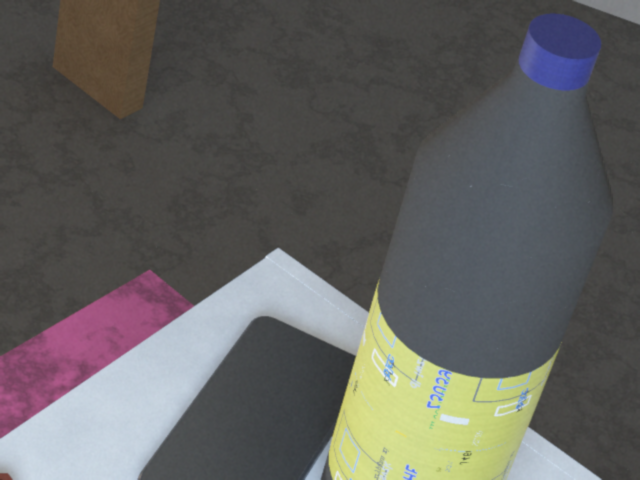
**How big is the depth gap between pixel [374, 219] and pixel [554, 274]?**
Relative to pixel [554, 274], pixel [374, 219] is further back by 2.25 m.

**How big is the depth gap between pixel [88, 319] and the bottle seen at [481, 274]?**
Relative to the bottle seen at [481, 274], pixel [88, 319] is further back by 0.96 m.

**How big is the depth gap between pixel [38, 45] and pixel [431, 374]?**
Relative to pixel [431, 374], pixel [38, 45] is further back by 2.38 m.

**How big is the depth gap between pixel [311, 252] and pixel [90, 369]?**
Relative to pixel [90, 369], pixel [311, 252] is further back by 1.25 m.

**What is the true 3D distance from pixel [554, 274] to the bottle seen at [481, 274]?**
The distance from pixel [554, 274] to the bottle seen at [481, 274] is 0.03 m.

**From pixel [431, 374], how far is pixel [88, 319]?**
The estimated distance from pixel [88, 319] to pixel [431, 374] is 0.95 m.

